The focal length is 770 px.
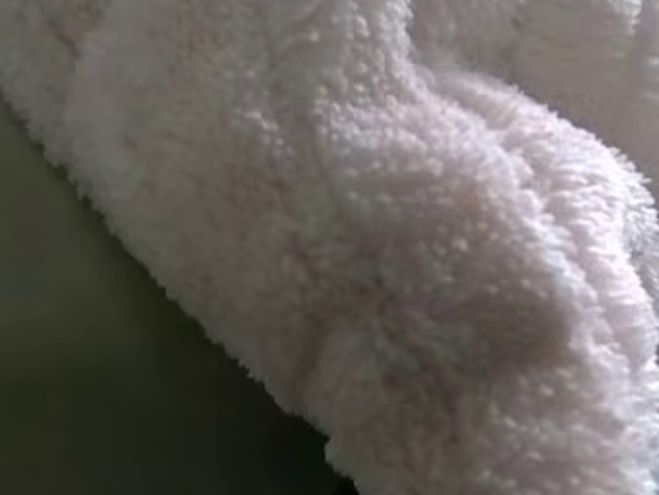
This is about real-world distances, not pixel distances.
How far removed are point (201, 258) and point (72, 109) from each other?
1.9 cm

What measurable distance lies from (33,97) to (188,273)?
0.93 inches

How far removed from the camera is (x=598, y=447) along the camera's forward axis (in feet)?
0.169

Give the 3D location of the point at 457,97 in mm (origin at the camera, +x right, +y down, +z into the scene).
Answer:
(10, -12, 61)

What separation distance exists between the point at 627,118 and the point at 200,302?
4.3 cm

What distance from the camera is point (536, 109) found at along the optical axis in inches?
2.46

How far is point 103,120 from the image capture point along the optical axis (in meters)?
0.066

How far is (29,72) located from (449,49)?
0.038 metres

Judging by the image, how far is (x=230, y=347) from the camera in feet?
0.211

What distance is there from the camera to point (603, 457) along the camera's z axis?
0.051m

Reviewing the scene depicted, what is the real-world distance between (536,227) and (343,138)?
0.051 feet

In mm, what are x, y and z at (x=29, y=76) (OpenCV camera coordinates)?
(-27, -15, 73)

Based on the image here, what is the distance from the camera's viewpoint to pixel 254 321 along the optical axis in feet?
0.200

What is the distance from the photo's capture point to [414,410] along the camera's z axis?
0.055 meters

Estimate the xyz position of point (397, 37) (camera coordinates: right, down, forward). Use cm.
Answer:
(0.5, -1.6, 6.0)

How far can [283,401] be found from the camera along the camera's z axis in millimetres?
63

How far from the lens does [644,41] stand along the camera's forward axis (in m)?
0.069
